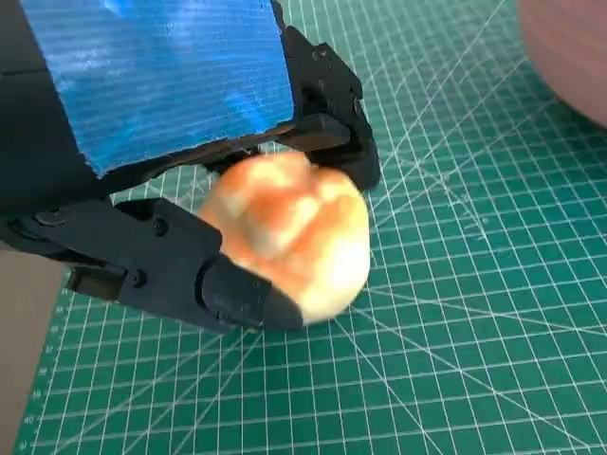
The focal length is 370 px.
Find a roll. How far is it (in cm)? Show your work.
Location: (299, 232)
Opposite edges: (231, 167), (363, 284)
Size in pixels = sqrt((363 - 231)^2 + (284 - 167)^2) = 176 px
Physical size: about 6.6 cm
Distance = focal length * physical size / size in pixels = 370 * 6.6 / 176 = 13.9 cm
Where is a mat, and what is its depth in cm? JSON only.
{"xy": [474, 314], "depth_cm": 15.1}
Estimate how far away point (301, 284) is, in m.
0.127
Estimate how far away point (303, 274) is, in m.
0.127
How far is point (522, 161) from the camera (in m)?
0.189
